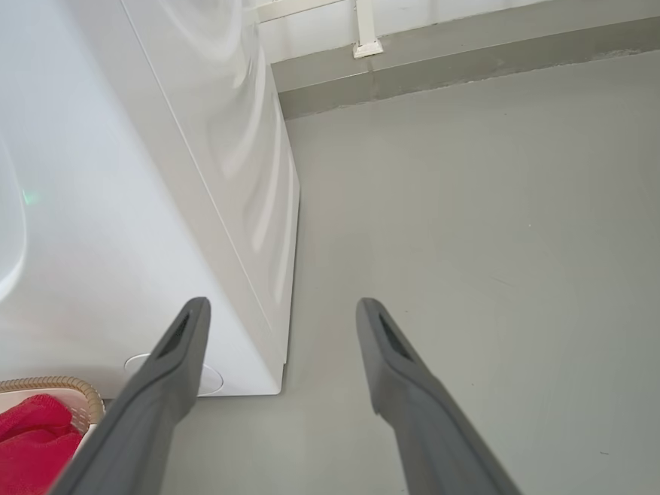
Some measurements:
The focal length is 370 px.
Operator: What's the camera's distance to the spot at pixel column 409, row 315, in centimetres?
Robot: 49.7
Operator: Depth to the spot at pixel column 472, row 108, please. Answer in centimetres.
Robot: 85.1
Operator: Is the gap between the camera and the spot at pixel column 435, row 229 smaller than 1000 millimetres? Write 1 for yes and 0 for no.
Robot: 1
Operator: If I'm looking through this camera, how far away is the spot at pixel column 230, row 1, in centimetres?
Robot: 39.1
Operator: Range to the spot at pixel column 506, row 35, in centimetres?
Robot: 92.6
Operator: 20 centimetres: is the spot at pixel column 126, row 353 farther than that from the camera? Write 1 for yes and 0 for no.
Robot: 1
